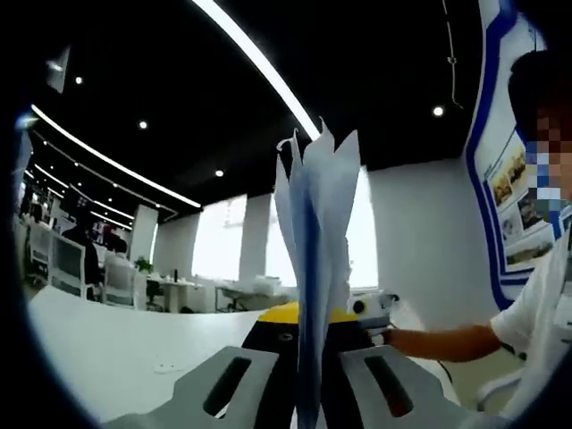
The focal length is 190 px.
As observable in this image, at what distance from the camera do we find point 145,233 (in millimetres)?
4024

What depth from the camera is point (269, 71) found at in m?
1.248

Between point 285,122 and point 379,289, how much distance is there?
252.0cm

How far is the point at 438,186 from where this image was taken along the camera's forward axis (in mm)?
2151

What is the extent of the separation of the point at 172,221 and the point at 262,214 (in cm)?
413.0

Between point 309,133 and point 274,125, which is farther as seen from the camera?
point 274,125

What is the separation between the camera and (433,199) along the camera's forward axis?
2147 mm

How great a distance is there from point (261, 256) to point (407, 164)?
2.788 meters

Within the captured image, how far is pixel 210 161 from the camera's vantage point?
3072 millimetres

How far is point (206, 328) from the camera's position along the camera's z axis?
66.8 centimetres

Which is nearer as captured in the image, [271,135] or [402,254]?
[402,254]

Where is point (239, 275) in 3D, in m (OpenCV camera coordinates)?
(-1.154, 1.110, 3.190)

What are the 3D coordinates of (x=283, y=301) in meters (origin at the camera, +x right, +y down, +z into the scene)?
(-0.274, 1.227, 2.467)

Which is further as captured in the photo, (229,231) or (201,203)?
(201,203)

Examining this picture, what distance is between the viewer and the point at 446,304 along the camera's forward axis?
163.1cm

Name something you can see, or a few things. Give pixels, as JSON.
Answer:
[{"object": "white table", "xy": [107, 349]}]

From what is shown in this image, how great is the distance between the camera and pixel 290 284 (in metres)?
2.729

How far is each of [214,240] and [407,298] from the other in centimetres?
383.3
